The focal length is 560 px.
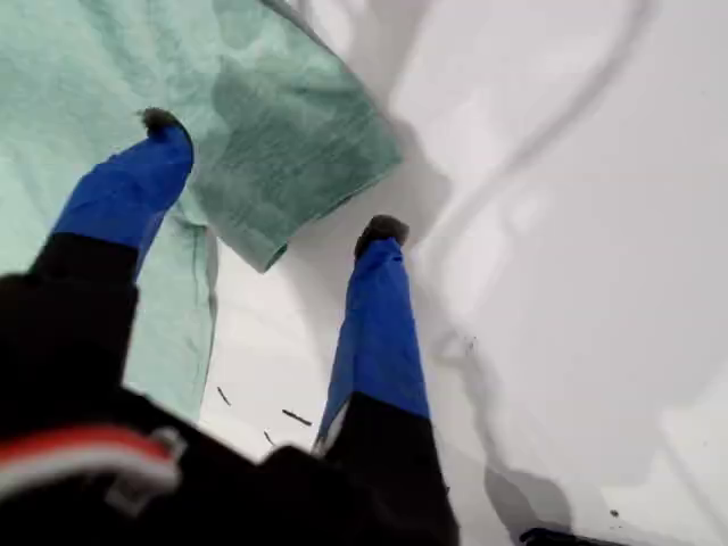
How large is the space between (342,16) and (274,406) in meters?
0.19

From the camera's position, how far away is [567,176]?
190 millimetres

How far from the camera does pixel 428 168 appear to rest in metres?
0.20

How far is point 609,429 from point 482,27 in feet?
0.53

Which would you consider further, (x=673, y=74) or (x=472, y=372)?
(x=472, y=372)

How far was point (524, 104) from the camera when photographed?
0.18m

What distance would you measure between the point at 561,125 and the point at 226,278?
15.4cm

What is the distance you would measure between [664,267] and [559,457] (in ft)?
0.32

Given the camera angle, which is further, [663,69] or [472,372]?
[472,372]

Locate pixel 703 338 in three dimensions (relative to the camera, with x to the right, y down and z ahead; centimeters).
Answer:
(12.2, 2.3, 20.1)

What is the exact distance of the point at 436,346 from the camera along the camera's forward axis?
236 mm

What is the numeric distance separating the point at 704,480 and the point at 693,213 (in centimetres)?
11.4

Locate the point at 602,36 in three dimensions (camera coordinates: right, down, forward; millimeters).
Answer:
(72, -71, 168)

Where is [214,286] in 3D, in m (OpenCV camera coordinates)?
(-0.068, 0.006, 0.260)

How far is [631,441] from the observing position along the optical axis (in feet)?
0.75

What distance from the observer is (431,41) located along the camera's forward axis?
183 mm

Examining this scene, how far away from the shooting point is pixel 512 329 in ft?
0.73

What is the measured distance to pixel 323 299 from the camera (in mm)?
243

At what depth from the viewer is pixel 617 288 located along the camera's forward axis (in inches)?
7.98

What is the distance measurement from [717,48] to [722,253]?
2.59 inches
